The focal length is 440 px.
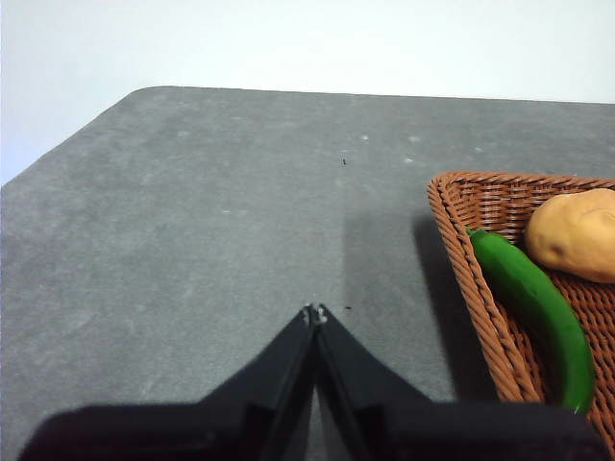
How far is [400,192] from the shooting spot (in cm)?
45.5

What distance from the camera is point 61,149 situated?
20.25 inches

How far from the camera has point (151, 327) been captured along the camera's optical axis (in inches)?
11.27

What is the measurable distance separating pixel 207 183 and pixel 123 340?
215mm

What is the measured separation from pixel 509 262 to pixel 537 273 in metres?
0.018

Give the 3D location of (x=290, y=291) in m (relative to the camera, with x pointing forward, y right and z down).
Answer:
(0.320, -0.018, 0.044)

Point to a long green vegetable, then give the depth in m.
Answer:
[533, 307], 0.261 m

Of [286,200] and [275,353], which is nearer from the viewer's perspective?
[275,353]

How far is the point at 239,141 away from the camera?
55.4 centimetres

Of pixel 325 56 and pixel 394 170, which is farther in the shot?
pixel 325 56

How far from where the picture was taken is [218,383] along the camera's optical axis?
0.826 feet

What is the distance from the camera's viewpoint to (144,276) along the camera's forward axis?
329 mm

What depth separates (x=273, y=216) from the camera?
40.7 centimetres

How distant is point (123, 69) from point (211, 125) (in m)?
0.247

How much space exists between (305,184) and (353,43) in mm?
356

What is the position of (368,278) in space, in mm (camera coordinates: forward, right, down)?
(336, 41, 36)

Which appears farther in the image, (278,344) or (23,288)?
(23,288)

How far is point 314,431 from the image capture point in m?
0.231
